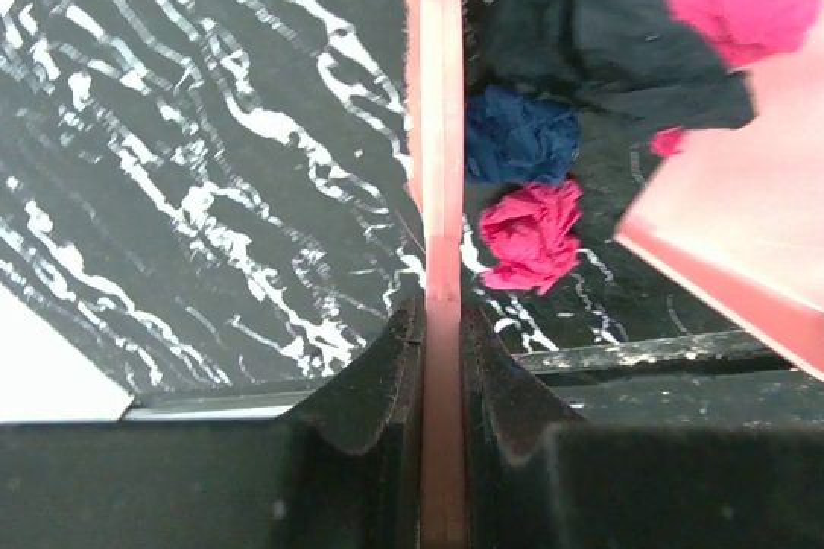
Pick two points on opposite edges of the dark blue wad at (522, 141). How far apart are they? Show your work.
Physical span ≈ 3.5 cm
Opposite edges: (522, 96), (522, 183)
Span in pixels = 183 - 96 = 87 px
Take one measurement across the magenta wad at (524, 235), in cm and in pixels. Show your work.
Physical span ≈ 4.4 cm
Opposite edges: (480, 235), (576, 237)
Span in pixels = sqrt((576 - 480)^2 + (237 - 235)^2) = 96 px
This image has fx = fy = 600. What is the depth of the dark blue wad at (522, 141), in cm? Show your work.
Depth = focal length * physical span / span in pixels = 600 * 3.5 / 87 = 24.1 cm
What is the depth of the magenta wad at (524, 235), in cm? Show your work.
Depth = focal length * physical span / span in pixels = 600 * 4.4 / 96 = 27.5 cm
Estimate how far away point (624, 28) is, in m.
0.186
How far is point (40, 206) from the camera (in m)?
0.367
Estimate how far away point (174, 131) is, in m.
0.296
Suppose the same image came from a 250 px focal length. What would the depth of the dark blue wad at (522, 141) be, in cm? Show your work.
Depth = focal length * physical span / span in pixels = 250 * 3.5 / 87 = 10.1 cm
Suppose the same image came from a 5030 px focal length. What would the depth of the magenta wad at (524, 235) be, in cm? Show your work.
Depth = focal length * physical span / span in pixels = 5030 * 4.4 / 96 = 230.5 cm
